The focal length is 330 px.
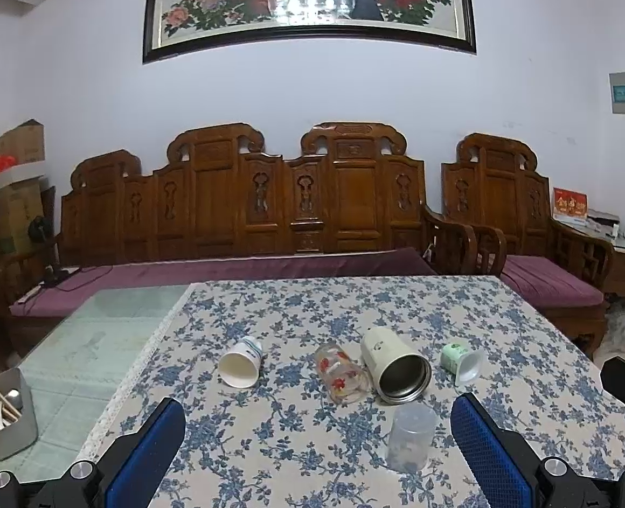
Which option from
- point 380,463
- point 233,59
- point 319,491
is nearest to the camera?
point 319,491

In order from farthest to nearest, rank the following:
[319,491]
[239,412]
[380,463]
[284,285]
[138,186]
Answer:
[138,186] → [284,285] → [239,412] → [380,463] → [319,491]

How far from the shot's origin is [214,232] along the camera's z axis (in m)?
1.643

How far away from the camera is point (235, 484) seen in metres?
0.334

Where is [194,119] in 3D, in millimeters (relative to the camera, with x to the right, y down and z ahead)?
(-621, -732, 1589)

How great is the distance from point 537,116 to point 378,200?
3.803ft

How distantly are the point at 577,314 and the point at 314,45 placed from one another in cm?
177.5

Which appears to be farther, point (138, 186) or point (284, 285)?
point (138, 186)

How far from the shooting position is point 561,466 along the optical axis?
54mm

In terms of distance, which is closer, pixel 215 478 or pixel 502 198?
pixel 215 478

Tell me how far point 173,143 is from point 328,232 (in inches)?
37.71

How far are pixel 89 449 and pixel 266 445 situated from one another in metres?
0.289

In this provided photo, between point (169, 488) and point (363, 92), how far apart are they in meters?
1.729

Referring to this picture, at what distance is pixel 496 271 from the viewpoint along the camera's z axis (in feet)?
3.546

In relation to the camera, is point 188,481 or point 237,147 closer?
point 188,481

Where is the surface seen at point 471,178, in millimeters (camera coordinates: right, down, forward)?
(837, -428, 1596)

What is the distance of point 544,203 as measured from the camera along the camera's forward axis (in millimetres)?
1568

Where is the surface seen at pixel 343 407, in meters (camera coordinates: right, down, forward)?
(0.048, 0.237, 0.473)

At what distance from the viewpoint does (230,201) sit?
5.354 feet

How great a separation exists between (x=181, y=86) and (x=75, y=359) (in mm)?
1497

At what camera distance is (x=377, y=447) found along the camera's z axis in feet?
1.287

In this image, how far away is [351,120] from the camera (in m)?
1.588

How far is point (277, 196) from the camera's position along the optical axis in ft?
5.338
